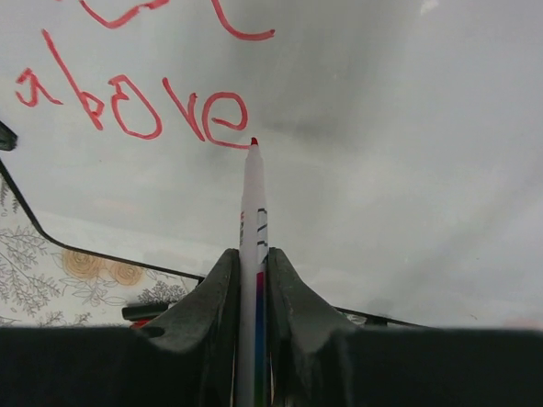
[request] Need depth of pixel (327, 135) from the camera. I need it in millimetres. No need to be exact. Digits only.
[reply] 182
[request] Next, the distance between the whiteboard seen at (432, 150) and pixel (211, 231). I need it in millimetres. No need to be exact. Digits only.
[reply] 148
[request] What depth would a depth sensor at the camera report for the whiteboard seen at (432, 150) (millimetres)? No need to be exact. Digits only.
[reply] 180
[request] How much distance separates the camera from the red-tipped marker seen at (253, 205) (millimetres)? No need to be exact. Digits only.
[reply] 149
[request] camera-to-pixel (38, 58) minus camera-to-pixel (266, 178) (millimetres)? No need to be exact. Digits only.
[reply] -43
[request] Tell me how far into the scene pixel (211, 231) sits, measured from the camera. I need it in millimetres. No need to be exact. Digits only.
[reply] 268
